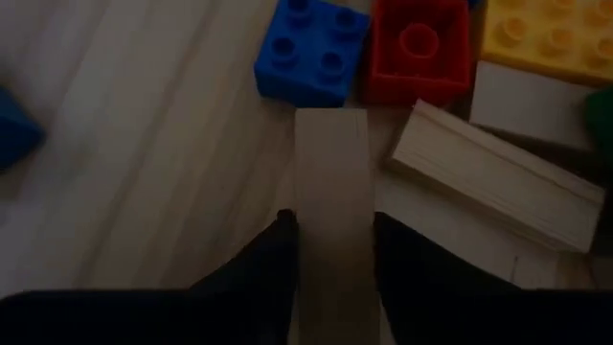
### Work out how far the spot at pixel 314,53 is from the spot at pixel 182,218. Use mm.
Close to 70 mm.

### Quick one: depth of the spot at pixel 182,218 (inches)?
Close to 4.2 in.

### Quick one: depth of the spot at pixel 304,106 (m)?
The camera is 0.112 m from the spot at pixel 304,106.

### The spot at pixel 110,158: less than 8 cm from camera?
No

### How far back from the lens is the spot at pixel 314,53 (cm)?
I'd estimate 9.8 cm.

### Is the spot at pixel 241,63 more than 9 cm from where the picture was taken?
Yes

